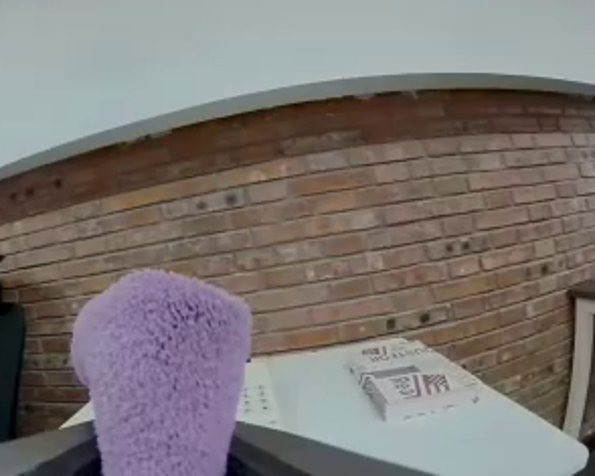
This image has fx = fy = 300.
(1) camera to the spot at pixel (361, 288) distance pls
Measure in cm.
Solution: 90 cm
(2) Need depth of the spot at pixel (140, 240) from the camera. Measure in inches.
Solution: 31 in
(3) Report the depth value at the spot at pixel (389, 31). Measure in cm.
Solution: 83 cm
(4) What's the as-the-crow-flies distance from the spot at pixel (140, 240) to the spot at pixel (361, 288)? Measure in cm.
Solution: 64 cm
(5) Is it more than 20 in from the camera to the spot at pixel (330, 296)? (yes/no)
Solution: Yes
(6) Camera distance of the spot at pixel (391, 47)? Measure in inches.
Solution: 33 in
